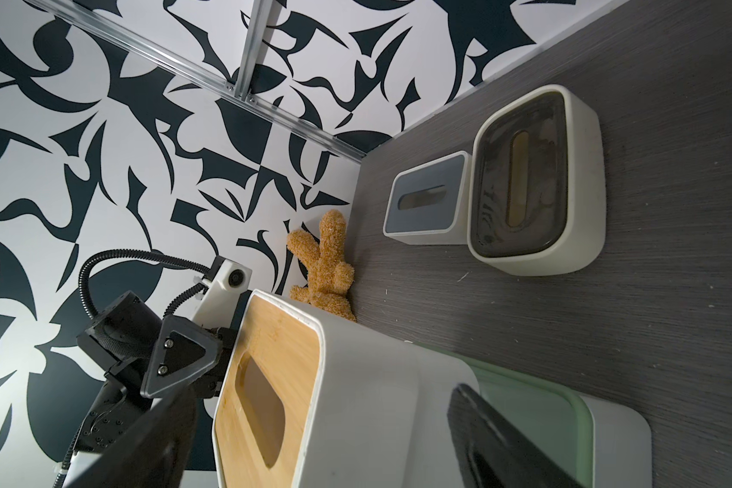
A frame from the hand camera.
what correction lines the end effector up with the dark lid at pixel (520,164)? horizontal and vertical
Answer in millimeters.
229mm right, 2mm up
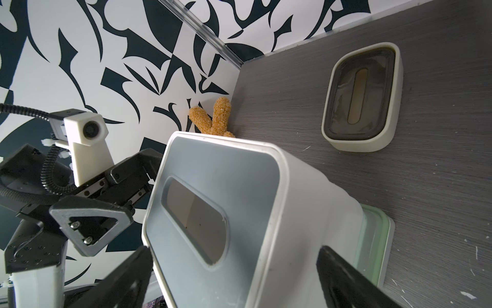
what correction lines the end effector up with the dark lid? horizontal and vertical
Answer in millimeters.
249mm right, 33mm up
